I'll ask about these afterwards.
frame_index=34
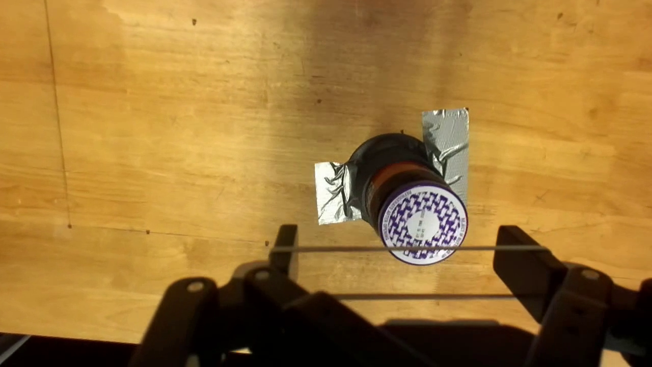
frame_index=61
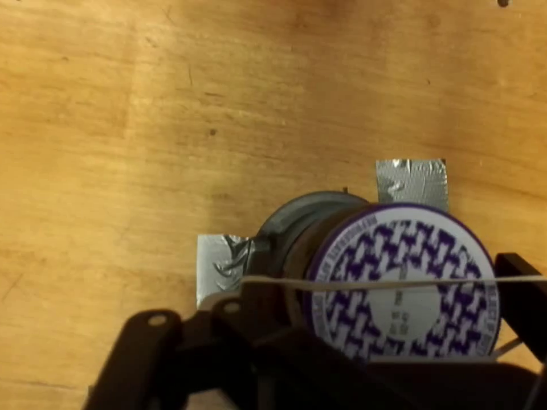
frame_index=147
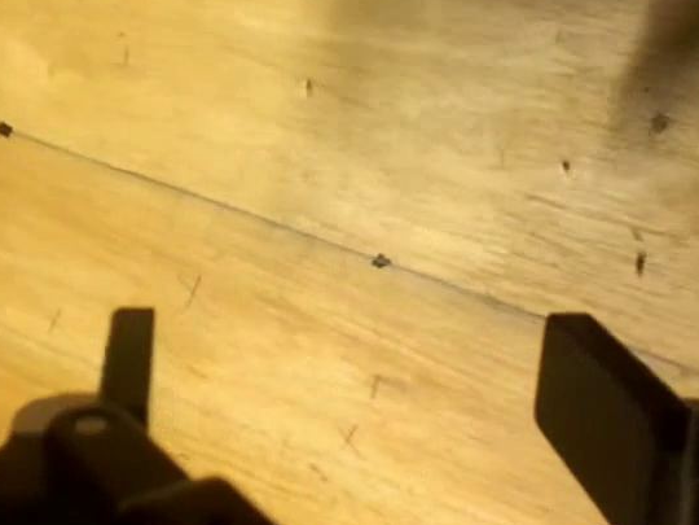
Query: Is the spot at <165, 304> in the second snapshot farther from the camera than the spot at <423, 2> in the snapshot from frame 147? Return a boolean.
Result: true
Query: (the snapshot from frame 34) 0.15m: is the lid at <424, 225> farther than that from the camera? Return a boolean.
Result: true
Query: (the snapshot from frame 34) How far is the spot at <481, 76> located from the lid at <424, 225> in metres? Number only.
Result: 0.195
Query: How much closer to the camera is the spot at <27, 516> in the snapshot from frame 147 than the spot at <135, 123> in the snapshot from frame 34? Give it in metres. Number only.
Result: 0.280
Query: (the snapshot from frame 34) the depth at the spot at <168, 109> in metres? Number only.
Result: 0.385
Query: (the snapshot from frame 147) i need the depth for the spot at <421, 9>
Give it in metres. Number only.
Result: 0.225
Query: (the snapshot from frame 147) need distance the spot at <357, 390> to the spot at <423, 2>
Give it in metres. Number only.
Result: 0.125
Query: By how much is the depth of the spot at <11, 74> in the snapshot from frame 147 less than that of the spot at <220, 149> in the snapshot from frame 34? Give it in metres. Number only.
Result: 0.122
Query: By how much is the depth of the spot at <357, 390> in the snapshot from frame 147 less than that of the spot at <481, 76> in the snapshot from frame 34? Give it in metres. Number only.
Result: 0.079
